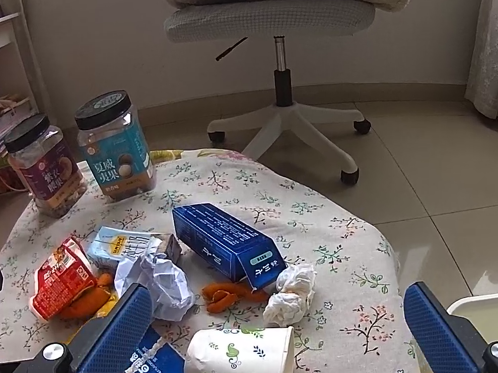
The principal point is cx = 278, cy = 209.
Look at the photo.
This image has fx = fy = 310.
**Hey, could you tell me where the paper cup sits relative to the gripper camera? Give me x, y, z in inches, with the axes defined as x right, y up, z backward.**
(-1.1, -5.0, -8.3)

